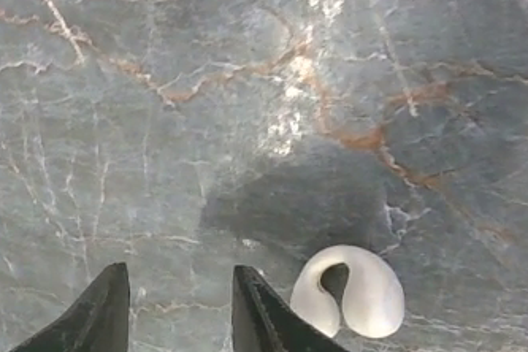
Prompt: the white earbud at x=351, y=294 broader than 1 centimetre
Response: yes

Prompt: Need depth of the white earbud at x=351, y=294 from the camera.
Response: Roughly 14.7 centimetres from the viewpoint.

